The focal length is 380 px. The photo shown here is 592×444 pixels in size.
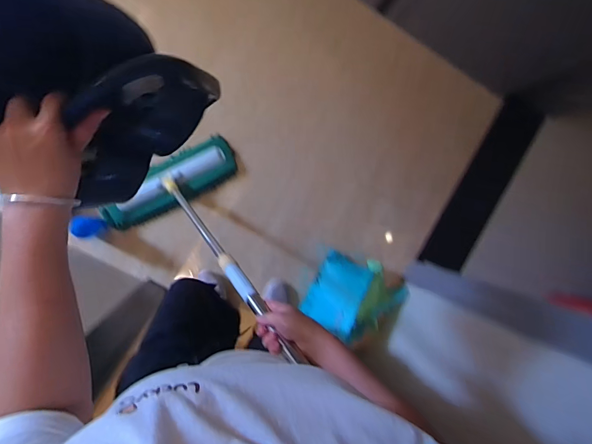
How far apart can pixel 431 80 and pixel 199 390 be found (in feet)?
5.239

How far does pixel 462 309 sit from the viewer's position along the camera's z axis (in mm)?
1178

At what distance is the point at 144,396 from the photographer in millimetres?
278

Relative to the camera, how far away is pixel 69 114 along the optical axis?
1.160 ft

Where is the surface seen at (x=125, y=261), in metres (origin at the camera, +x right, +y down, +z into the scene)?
(-0.606, 0.139, 1.331)

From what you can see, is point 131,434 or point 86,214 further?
point 86,214

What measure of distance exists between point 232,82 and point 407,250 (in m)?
0.945

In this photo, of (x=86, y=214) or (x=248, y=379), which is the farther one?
(x=86, y=214)

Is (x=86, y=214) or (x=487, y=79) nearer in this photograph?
(x=86, y=214)

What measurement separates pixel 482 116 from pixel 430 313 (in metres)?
0.835

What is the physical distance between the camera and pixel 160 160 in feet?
4.209

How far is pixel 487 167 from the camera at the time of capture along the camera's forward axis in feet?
5.161

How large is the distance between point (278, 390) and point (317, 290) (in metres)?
1.059

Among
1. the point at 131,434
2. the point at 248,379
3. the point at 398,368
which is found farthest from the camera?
the point at 398,368

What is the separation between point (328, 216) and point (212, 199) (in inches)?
18.66

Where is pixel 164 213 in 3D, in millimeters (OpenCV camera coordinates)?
(-468, -30, 1337)

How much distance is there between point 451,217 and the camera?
158.2 centimetres

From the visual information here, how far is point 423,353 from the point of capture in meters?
1.253

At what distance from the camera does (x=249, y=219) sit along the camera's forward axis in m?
1.416

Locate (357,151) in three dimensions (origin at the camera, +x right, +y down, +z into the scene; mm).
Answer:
(252, -289, 1555)

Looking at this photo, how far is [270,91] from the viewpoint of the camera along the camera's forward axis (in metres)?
1.386

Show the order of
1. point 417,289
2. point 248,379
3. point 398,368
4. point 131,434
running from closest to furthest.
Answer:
point 131,434 → point 248,379 → point 398,368 → point 417,289

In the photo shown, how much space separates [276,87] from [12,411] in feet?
4.153
